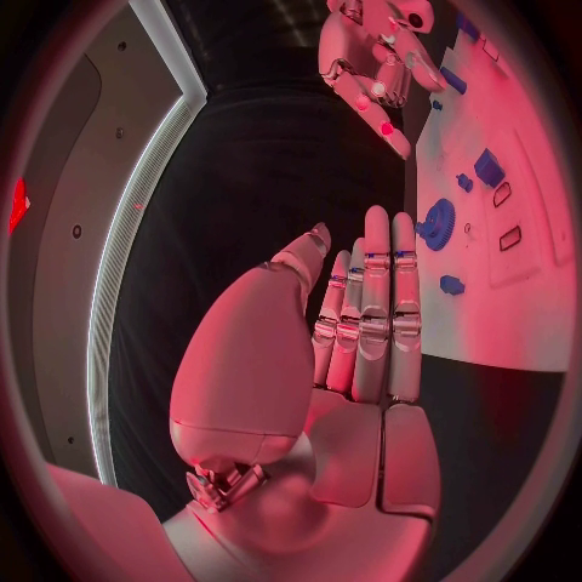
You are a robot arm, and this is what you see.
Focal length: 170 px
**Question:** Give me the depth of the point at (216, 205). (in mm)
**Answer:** approximately 728 mm

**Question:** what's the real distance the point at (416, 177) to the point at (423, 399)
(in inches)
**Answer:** approximately 13.5 in

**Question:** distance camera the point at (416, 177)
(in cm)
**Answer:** approximately 26.5 cm

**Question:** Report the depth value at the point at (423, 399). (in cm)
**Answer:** approximately 14.3 cm

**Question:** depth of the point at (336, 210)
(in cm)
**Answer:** approximately 61.3 cm

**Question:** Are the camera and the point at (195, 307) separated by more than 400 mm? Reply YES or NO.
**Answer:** YES

